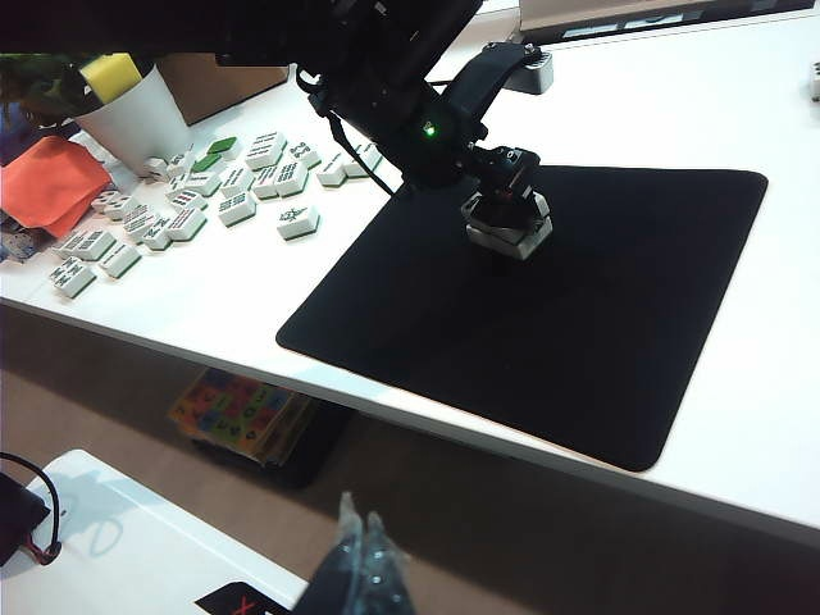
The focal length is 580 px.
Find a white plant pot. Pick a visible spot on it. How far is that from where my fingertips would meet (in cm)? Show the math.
Where the fingertips would meet: at (362, 532), depth: about 9.6 cm
White plant pot: at (141, 127), depth: about 93.3 cm
Ahead = object depth - fingertip depth = 93.3 - 9.6 = 83.7 cm
Right of the fingertips: about -43.1 cm
Down from the fingertips: about -32.1 cm
Straight-line distance = sqrt(ahead^2 + right^2 + down^2) = sqrt(83.7^2 + (-43.1)^2 + (-32.1)^2) = 99.5 cm
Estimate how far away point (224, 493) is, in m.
1.414
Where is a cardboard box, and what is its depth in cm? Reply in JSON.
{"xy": [203, 86], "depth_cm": 105.8}
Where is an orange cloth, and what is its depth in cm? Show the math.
Pixel: (49, 186)
Edges: (18, 220), (80, 146)
Span in the image = sqrt((80 - 18)^2 + (220 - 146)^2) = 97 px
Physical span: about 16.2 cm
Depth = focal length * physical span / span in the image = 580 * 16.2 / 97 = 96.9 cm
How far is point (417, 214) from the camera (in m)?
0.624
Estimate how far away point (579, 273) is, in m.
0.478
